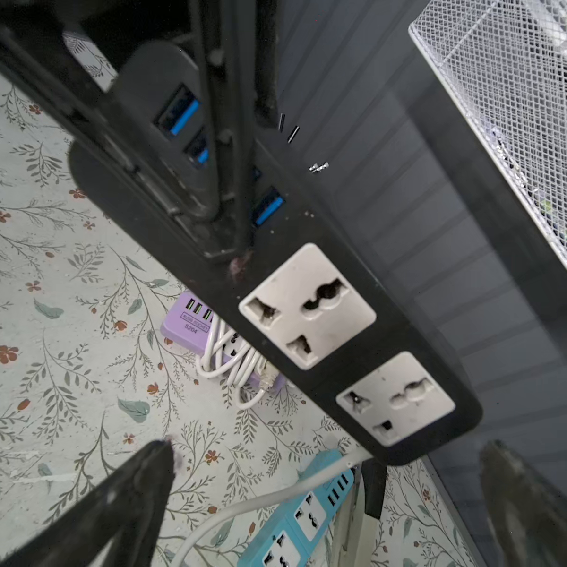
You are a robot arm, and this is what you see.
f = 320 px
1. In pixel coordinates with the origin at the top-left and y increasing downward, which has the smaller y value: the blue power strip located at (286, 540) or the purple power strip located at (185, 325)?
the purple power strip
2. The arm nudges the purple power strip located at (185, 325) directly toward the blue power strip located at (286, 540). In which image direction does the purple power strip located at (185, 325) move, left or right?
right
3. Suppose the robot wants the purple power strip located at (185, 325) dead centre in its view. Should it rotate the camera right or left?
left
